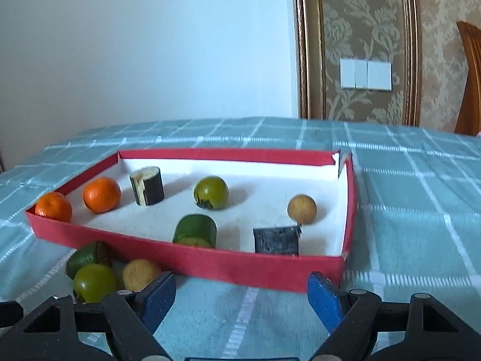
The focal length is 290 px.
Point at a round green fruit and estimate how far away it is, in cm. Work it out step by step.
Position in the image: (211, 192)
Edges: (193, 193), (228, 193)
Apparent size = 228 − 193 = 35 px
Physical size ≈ 3.4 cm
Distance from the camera = focal length × physical size / apparent size = 290 × 3.4 / 35 = 28.2 cm
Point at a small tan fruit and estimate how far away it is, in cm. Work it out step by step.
Position in the image: (301, 209)
Edges: (291, 199), (314, 220)
Apparent size = √((314 − 291)² + (220 − 199)²) = 31 px
Physical size ≈ 2.7 cm
Distance from the camera = focal length × physical size / apparent size = 290 × 2.7 / 31 = 25.3 cm
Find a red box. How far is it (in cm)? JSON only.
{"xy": [245, 269], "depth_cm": 18.4}
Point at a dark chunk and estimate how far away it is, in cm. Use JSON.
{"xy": [277, 241], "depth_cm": 18.7}
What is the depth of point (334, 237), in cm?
23.4
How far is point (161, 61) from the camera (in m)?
0.816
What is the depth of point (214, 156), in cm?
36.0
